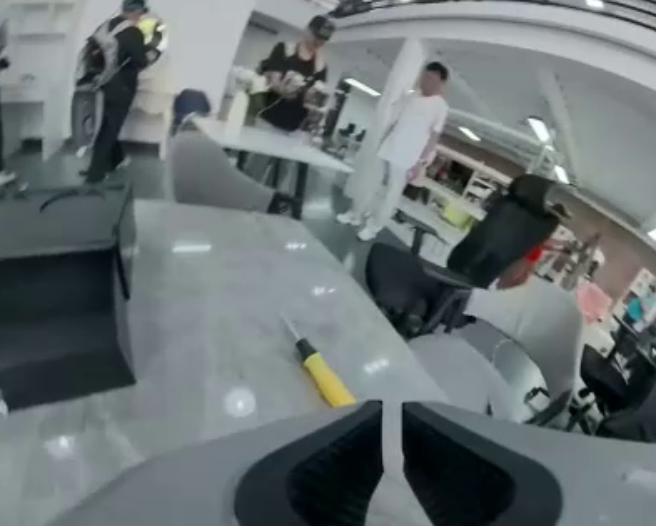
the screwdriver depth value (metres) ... 0.242
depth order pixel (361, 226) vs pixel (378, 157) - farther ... pixel (361, 226)
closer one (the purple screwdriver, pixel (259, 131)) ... Not found
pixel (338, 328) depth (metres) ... 0.318
